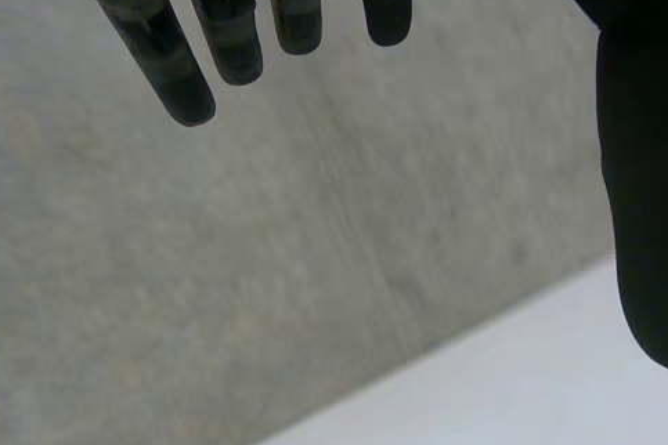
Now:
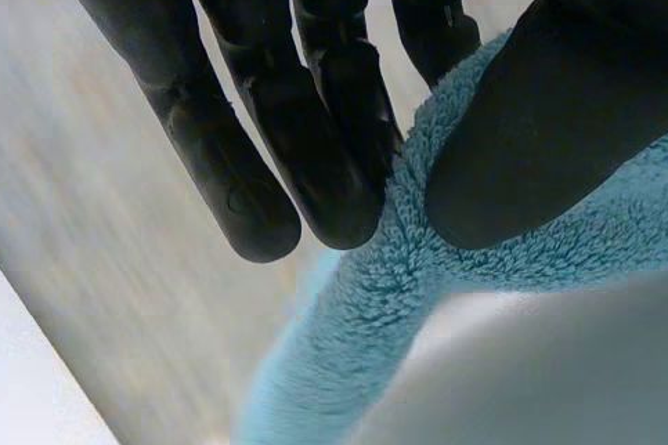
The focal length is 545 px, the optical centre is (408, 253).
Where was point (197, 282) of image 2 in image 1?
[37, 383]
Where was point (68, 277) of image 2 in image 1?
out of view
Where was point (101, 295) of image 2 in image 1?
out of view
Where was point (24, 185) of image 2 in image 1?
out of view
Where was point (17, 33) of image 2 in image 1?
out of view
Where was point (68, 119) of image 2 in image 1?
out of view
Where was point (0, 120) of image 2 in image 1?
out of view
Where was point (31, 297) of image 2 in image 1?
out of view
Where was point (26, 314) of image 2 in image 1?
out of view
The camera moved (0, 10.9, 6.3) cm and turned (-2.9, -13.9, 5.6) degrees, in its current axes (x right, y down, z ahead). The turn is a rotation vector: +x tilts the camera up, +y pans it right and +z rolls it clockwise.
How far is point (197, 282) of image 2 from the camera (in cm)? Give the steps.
In image 1: (37, 383)
Lens distortion: small
With the camera's turn undone = (37, 383) rotated by (2.9, 13.9, -5.6) degrees = (219, 366)
Shift in y = 366 - 282 = 84 px
Pixels from centre = 366 - 253 = 113 px
Depth = (focal length * move down - pixels from centre * move ahead) / shift = (545 * 10.9 - 113 * 6.3) / 84 = (5940.5 - 711.9) / 84 = 5228.6 / 84 = 62.2 cm
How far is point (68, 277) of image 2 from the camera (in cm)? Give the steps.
In image 1: out of view, so can't triangulate
Depth ~ 59.2 cm
